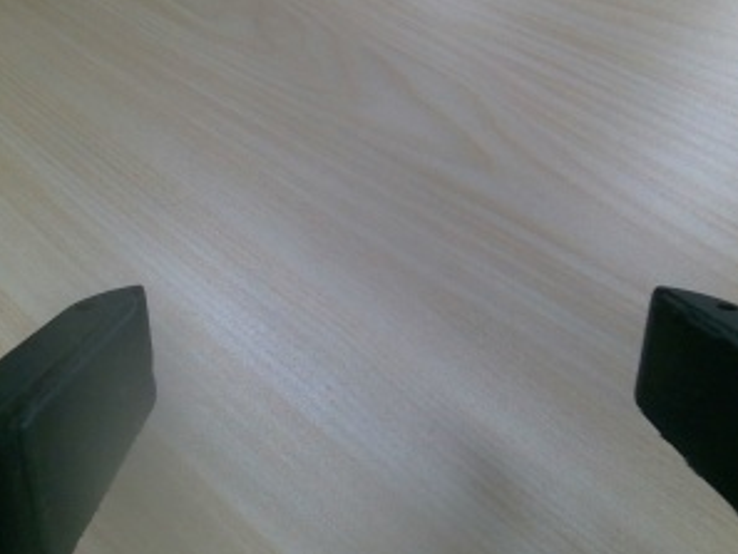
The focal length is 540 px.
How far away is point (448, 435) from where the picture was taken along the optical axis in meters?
0.142

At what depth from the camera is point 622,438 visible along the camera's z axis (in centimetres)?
14.6

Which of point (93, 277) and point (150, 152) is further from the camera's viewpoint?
point (150, 152)

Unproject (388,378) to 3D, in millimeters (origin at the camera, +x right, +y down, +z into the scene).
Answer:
(5, 28, 148)

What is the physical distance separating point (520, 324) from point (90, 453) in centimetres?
12.0

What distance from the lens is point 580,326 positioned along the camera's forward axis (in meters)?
0.161

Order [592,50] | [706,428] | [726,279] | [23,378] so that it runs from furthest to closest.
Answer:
1. [592,50]
2. [726,279]
3. [706,428]
4. [23,378]

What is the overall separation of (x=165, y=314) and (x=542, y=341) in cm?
10.8

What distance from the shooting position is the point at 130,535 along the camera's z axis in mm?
124

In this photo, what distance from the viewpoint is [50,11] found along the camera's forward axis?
0.677 ft

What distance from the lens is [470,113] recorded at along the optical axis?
0.199 meters

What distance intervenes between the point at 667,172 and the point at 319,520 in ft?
0.536

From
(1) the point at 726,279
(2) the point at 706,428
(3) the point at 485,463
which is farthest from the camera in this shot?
(1) the point at 726,279

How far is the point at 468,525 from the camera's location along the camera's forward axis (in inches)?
5.21

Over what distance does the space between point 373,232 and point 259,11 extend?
11.4 centimetres

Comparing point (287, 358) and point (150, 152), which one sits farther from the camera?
point (150, 152)

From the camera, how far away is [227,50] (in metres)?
0.203

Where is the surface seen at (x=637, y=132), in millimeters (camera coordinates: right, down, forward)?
(98, -53, 201)

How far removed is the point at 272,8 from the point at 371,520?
0.194 meters

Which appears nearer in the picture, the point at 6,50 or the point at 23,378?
the point at 23,378

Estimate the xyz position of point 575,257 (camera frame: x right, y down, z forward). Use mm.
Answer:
(65, -6, 172)

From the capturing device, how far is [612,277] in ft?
0.558

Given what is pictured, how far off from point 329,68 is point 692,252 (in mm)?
141
